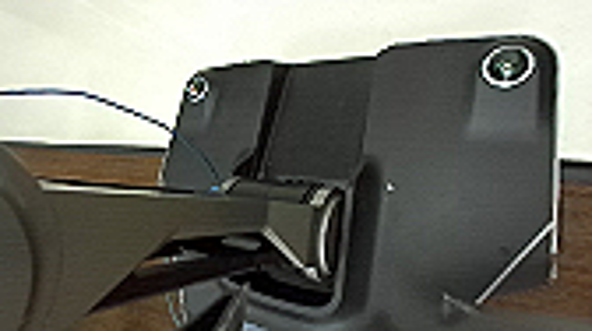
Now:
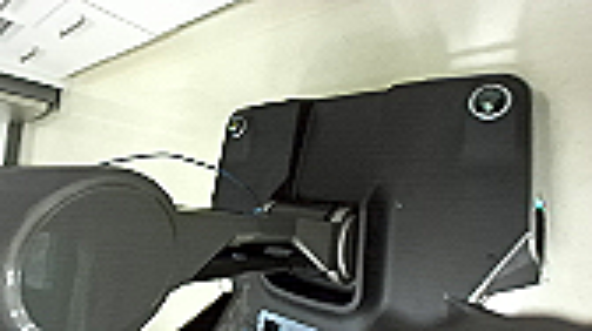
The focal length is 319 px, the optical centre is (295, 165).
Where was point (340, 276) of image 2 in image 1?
[319, 273]
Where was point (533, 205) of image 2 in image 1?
[556, 189]
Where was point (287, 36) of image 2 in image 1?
out of view
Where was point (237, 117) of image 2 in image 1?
[198, 79]
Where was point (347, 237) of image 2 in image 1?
[329, 225]
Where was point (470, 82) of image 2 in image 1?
[481, 43]
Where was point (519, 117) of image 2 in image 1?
[542, 85]
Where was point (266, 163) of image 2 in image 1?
[229, 134]
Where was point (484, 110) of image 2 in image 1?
[500, 77]
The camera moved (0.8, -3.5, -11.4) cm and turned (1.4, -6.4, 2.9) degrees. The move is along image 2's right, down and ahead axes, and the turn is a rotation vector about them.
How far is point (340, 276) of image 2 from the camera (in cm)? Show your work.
In image 1: (319, 273)
Lens distortion: small
Corrected for the turn = (319, 273) rotated by (-1.4, 6.4, -2.9) degrees = (361, 281)
Disparity in x = 361 - 340 = 21 px
Pixels from centre = 361 - 295 = 66 px
Depth = (focal length * move right - pixels from centre * move ahead) / disparity = (319 * 0.8 - 66 * (-11.4)) / 21 = (255.2 - (-752.4)) / 21 = 1007.6 / 21 = 48.0 cm
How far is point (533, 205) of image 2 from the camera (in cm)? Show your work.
In image 1: (556, 189)
Lens distortion: small
Corrected for the turn = (556, 189) rotated by (-1.4, 6.4, -2.9) degrees = (624, 184)
Disparity in x = 624 - 533 = 91 px
Pixels from centre = 624 - 295 = 329 px
Depth = (focal length * move right - pixels from centre * move ahead) / disparity = (319 * 0.8 - 329 * (-11.4)) / 91 = (255.2 - (-3750.6)) / 91 = 4005.8 / 91 = 44.0 cm
